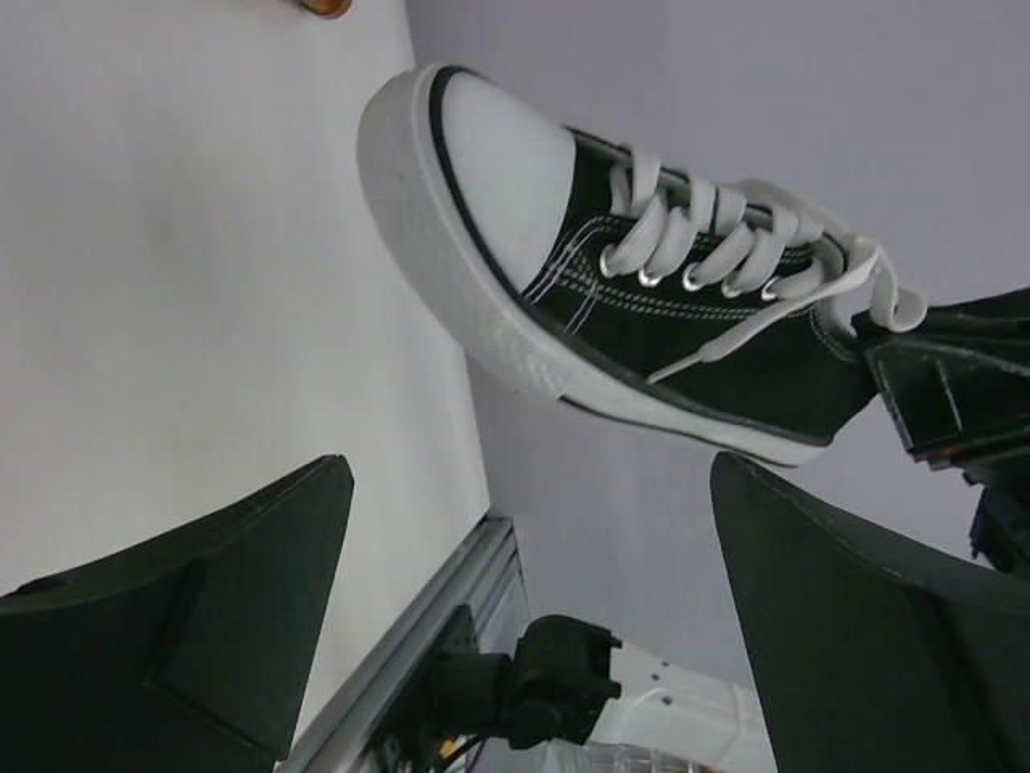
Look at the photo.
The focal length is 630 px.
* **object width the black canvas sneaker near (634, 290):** 8.1 centimeters
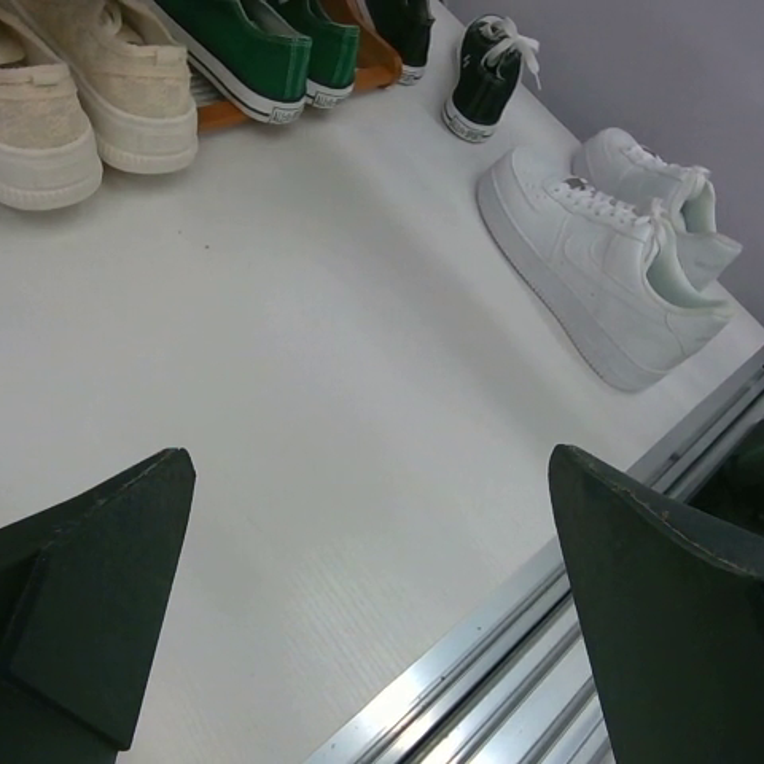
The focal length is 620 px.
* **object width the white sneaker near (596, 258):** 12.6 centimeters
